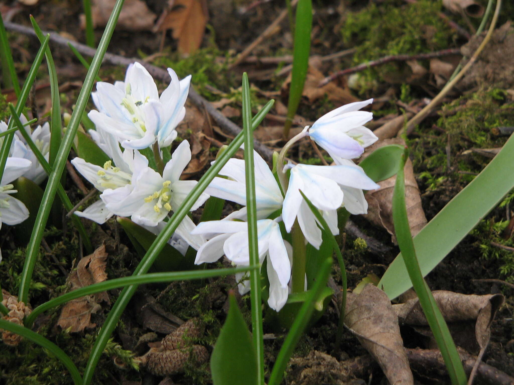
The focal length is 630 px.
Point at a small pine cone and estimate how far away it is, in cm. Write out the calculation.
Position in the image: (173, 360)
Edge pixels: (146, 365), (208, 353)
Apparent span = √((208 - 146)² + (365 - 353)²) = 63 px
True span ≈ 1.7 cm
Distance from the camera = focal length · true span / apparent span = 630 · 1.7 / 63 = 17.0 cm
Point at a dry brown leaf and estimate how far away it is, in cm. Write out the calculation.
Position in the image: (456, 312)
Edge pixels: (392, 307), (495, 313)
Apparent span = √((495 - 392)² + (313 - 307)²) = 103 px
True span ≈ 2.8 cm
Distance from the camera = focal length · true span / apparent span = 630 · 2.8 / 103 = 17.1 cm
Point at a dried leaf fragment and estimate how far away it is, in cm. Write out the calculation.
Position in the image: (386, 196)
Edge pixels: (383, 140), (395, 241)
Apparent span = √((395 - 383)² + (241 - 140)²) = 102 px
True span ≈ 3.3 cm
Distance from the camera = focal length · true span / apparent span = 630 · 3.3 / 102 = 20.4 cm
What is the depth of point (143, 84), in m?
0.17
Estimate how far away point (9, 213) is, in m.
0.18
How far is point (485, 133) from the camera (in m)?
0.23
